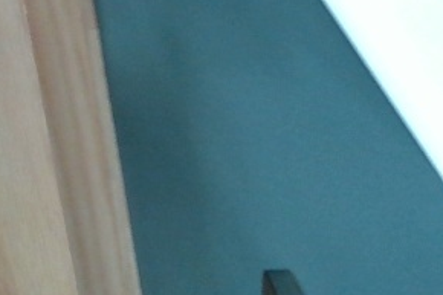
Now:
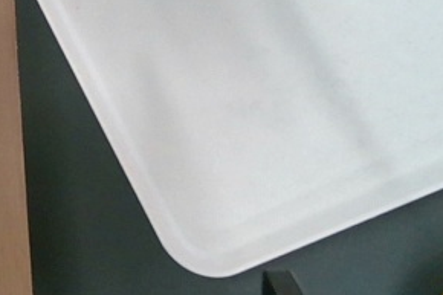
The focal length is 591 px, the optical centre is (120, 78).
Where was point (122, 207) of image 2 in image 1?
[383, 149]
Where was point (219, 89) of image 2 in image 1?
out of view
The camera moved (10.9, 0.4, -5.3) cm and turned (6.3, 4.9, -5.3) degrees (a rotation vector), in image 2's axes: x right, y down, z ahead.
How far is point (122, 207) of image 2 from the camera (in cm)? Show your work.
Same point in image 1: (383, 149)
Lens distortion: small
With the camera's turn undone = (383, 149) rotated by (-6.3, -4.9, 5.3) degrees = (319, 234)
Parallax in x = 319 - 122 = 197 px
Pixels from centre = 319 - 120 = 199 px
Depth = (focal length * move right - pixels from centre * move ahead) / parallax = (591 * 10.9 - 199 * (-5.3)) / 197 = (6441.9 - (-1054.7)) / 197 = 7496.6 / 197 = 38.1 cm
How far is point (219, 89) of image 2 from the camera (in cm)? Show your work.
Same point in image 1: out of view, so can't triangulate
Depth ~ 34.7 cm
